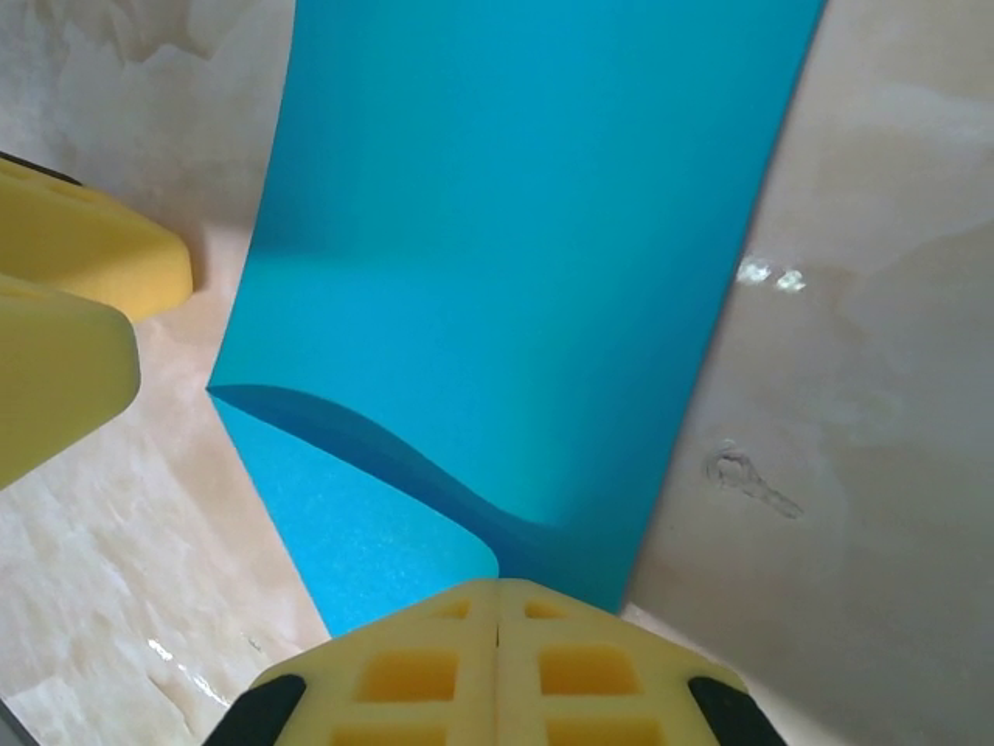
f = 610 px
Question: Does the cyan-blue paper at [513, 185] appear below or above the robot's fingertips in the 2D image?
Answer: above

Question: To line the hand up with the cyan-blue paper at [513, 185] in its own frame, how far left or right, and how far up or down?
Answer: right by 2mm, up by 58mm

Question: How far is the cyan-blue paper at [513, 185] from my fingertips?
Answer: about 67mm

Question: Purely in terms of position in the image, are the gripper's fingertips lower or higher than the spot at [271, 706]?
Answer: higher

